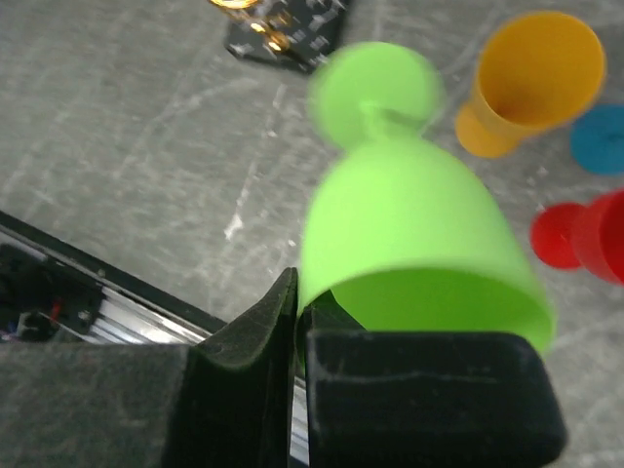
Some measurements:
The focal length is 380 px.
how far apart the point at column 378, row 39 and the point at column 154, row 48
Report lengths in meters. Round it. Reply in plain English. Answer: Between the point at column 378, row 39 and the point at column 154, row 48, the distance is 0.31 m.
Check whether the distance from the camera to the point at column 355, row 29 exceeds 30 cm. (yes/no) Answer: Yes
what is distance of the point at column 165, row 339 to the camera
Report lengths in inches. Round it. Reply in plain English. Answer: Looking through the camera, the point at column 165, row 339 is about 21 in away.
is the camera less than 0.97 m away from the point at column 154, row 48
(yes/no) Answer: Yes
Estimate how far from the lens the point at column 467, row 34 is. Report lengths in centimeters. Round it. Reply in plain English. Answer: Looking through the camera, the point at column 467, row 34 is about 44 cm away.
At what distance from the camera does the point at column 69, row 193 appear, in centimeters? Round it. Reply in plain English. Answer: Relative to the camera, the point at column 69, row 193 sits at a depth of 57 cm.
